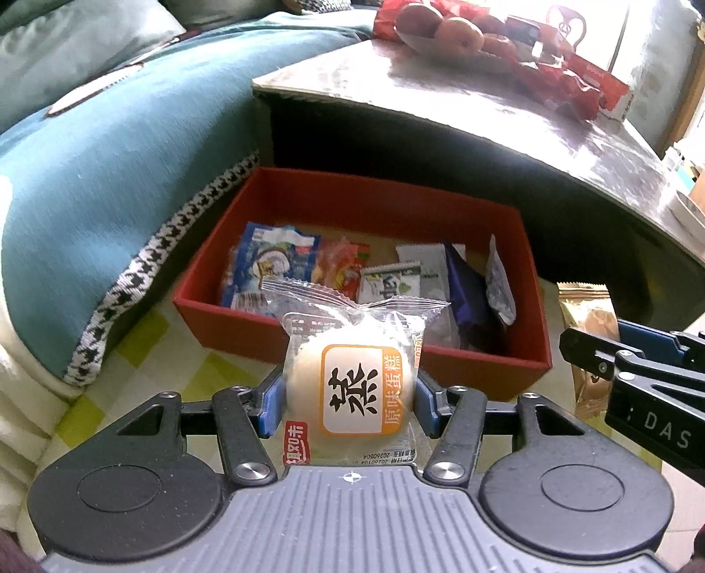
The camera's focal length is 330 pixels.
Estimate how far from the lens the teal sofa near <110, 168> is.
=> 19.9 centimeters.
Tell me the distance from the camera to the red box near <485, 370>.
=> 21.2 centimeters.
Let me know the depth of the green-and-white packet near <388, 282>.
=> 28.4 centimeters.
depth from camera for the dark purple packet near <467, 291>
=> 25.5 centimeters.
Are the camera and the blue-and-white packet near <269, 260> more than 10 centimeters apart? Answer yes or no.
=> Yes.
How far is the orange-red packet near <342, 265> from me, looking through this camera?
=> 28.3 centimeters.
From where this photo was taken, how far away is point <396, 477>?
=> 6.0 centimeters.
